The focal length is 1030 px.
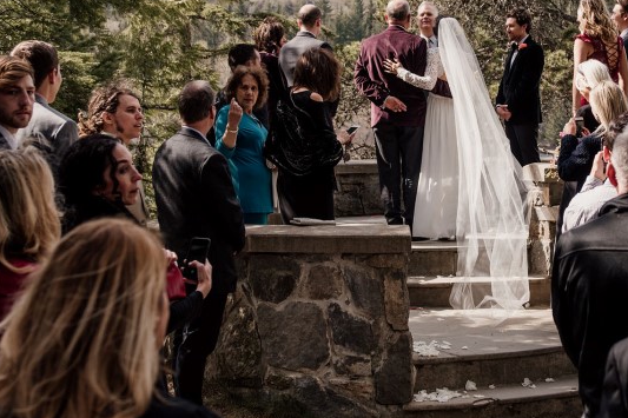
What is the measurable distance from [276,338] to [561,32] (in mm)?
16578

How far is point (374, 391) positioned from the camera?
6794 millimetres

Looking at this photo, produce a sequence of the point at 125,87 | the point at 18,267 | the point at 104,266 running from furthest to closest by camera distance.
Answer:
the point at 125,87 > the point at 18,267 > the point at 104,266

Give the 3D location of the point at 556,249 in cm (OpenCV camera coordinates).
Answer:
(84, 14, 354)

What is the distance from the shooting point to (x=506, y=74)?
372 inches

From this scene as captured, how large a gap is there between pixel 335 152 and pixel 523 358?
202 centimetres

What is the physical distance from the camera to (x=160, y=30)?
13.9 metres

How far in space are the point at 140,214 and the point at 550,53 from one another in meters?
18.3

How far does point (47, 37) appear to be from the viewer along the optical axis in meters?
9.59

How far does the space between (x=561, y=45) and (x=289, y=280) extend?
16167 millimetres

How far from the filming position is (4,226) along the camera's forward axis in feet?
10.3

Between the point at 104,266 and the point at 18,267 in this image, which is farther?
the point at 18,267

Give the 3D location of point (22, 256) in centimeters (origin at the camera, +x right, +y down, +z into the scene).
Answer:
(-88, 14, 321)

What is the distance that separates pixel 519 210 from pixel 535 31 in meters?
12.9

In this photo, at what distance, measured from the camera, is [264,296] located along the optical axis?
683 cm

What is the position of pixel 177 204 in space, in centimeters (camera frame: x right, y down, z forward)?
(-71, -2, 547)

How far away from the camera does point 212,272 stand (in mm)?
5551

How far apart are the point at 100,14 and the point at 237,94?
3.03 metres

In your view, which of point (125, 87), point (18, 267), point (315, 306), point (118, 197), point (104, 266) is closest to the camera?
point (104, 266)

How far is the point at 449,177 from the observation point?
31.0ft

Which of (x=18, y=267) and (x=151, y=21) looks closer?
(x=18, y=267)

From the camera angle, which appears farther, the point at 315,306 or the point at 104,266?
the point at 315,306

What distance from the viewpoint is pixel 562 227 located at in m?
5.49
